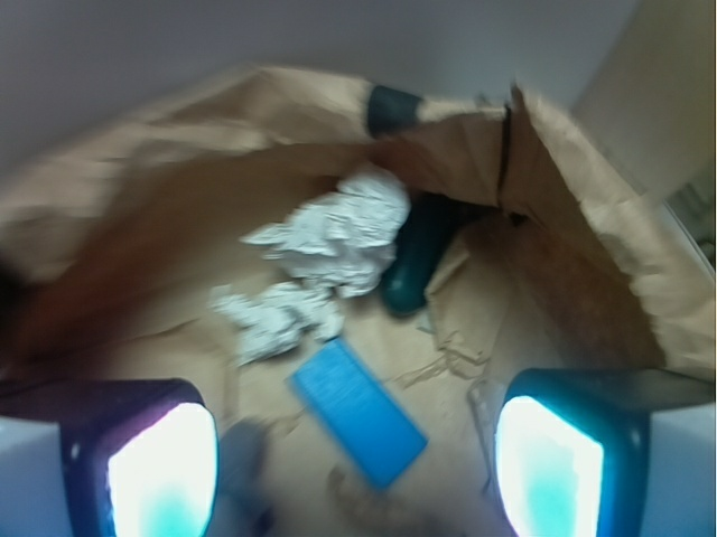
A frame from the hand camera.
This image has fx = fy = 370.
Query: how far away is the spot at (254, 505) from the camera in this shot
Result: 155mm
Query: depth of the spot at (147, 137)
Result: 130mm
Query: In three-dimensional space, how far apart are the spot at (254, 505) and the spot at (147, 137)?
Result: 155mm
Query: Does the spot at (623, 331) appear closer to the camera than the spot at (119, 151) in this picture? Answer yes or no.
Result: no
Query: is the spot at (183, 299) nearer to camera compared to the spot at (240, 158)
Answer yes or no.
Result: no
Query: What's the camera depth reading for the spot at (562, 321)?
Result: 179mm
